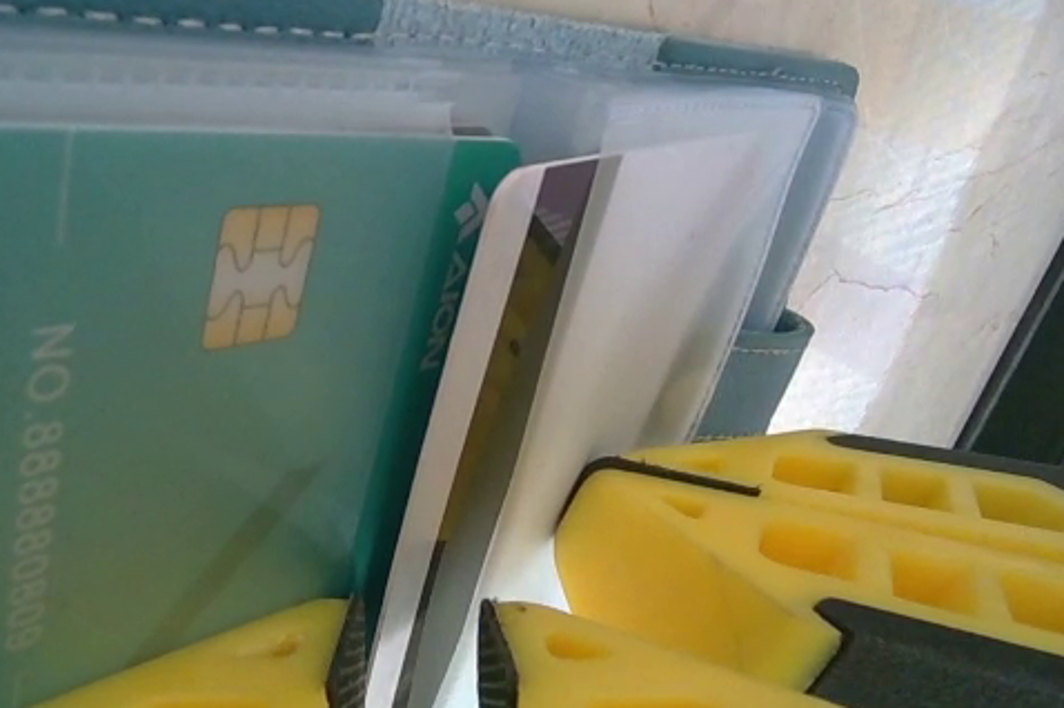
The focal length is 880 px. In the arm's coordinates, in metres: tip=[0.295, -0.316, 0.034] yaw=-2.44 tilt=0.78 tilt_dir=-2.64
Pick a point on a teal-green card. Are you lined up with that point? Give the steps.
Teal-green card: at (130, 361)
Spot straight below the gripper: (403, 627)
Gap right in the picture ≈ -0.021 m
Gap up in the picture ≈ 0.046 m
Picture right, in the arm's axes = (cos(yaw), sin(yaw)) = (cos(-2.44), sin(-2.44)) = (-0.764, -0.645)
Picture up, in the arm's axes = (-sin(yaw), cos(yaw)) = (0.645, -0.764)
Move = gap right × picture right + gap up × picture up = -0.021 × (-0.764, -0.645) + 0.046 × (0.645, -0.764) = (0.046, -0.022) m
Goal = tip + move = (0.295, -0.316) + (0.046, -0.022) = (0.341, -0.338) m
Distance to move = √(0.046² + (-0.022)²) = 0.051 m
Lined up (within 0.02 m)? 0.051 ≥ 0.02, so no
